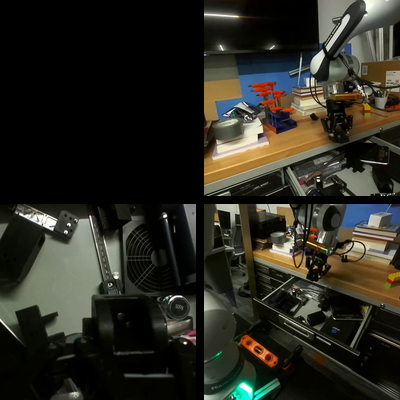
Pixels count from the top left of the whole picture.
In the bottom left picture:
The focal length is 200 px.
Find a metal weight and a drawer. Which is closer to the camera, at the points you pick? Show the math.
Metal weight: at (178, 308), depth ≈ 27.7 cm
Drawer: at (65, 274), depth ≈ 32.2 cm
Compare the depths: 27.7 < 32.2
Closer: metal weight
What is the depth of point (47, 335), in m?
0.299
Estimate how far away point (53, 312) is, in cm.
31.7
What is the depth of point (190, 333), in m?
0.324
